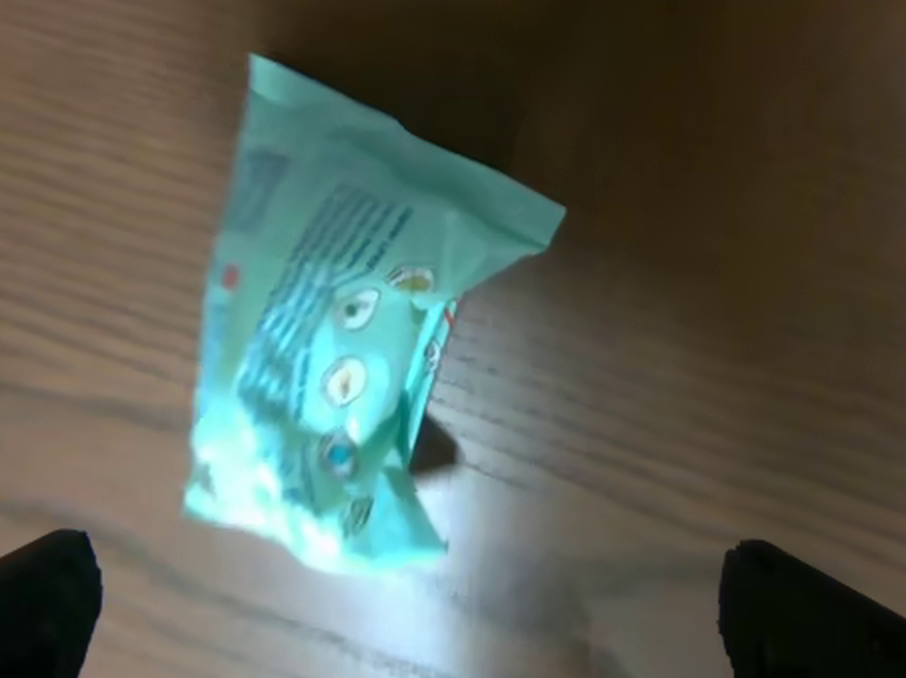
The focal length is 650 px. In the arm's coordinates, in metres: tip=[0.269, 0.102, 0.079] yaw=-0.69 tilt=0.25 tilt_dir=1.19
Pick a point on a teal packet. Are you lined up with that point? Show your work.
Teal packet: at (343, 361)
Going straight down, the gripper lands at: (427, 403)
Offset right in the image: about -0.019 m
Offset up in the image: about 0.015 m
Image right, in the arm's axes = (cos(yaw), sin(yaw)) = (cos(-0.69), sin(-0.69)) = (0.771, -0.637)
Image up, in the arm's axes = (-sin(yaw), cos(yaw)) = (0.637, 0.771)
Move = offset right * image right + offset up * image up = -0.019 * (0.771, -0.637) + 0.015 * (0.637, 0.771) = (-0.005, 0.024) m
New position = tip + move = (0.269, 0.102) + (-0.005, 0.024) = (0.264, 0.126) m
Distance to move = sqrt((-0.005)^2 + 0.024^2) = 0.025 m
Lined up (within 0.02 m)? 0.025 >= 0.02, so no
